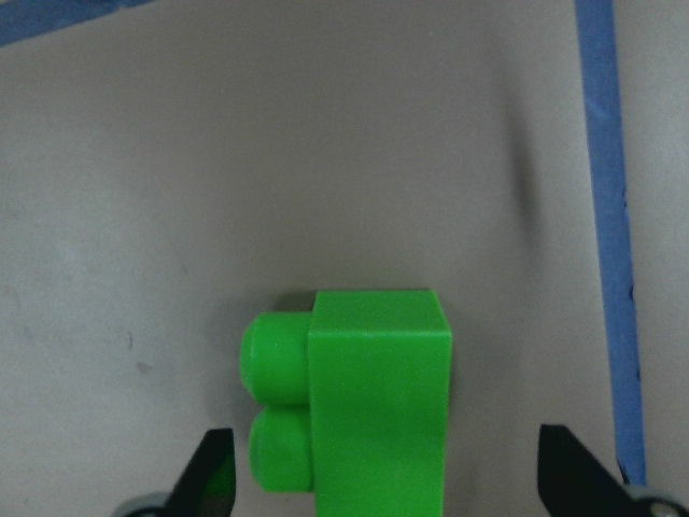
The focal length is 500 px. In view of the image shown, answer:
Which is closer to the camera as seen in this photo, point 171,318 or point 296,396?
point 296,396

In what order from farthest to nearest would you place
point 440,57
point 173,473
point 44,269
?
point 173,473 → point 44,269 → point 440,57

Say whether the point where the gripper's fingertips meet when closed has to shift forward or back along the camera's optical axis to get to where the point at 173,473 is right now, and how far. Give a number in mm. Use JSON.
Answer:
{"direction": "forward", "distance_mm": 22}

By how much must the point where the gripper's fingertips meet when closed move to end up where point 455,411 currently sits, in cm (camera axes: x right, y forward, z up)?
(2.6, 1.2, 0.5)

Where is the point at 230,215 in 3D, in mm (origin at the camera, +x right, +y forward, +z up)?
(-35, 152, 13)

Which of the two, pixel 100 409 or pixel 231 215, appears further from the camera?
pixel 100 409

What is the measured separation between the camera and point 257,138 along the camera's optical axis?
14.5 cm

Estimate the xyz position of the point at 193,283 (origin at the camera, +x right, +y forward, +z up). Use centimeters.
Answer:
(-4.9, 15.9, -0.8)

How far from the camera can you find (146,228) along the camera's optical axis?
0.154m

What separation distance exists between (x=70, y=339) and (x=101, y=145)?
0.217 ft

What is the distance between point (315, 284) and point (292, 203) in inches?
1.07

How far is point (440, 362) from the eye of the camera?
5.03 inches

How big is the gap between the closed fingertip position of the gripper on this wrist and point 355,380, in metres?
0.041

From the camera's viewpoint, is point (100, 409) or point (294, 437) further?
point (100, 409)

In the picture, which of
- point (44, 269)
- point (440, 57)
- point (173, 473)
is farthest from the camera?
point (173, 473)

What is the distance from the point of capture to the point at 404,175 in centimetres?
14.7

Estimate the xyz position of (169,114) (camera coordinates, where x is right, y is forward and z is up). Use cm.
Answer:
(-5.1, 14.3, 4.1)

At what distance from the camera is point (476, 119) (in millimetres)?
142

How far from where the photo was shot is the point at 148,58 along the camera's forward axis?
138mm

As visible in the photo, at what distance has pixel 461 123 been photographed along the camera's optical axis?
5.61 inches

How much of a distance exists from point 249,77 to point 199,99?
0.016 meters

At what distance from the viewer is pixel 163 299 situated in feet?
0.527

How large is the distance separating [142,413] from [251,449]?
50 mm

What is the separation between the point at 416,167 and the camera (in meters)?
0.146

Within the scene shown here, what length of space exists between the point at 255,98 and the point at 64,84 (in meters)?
0.054

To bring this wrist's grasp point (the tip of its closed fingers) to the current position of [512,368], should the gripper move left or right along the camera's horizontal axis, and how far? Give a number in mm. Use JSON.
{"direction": "right", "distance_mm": 43}

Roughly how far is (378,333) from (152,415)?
3.79 inches
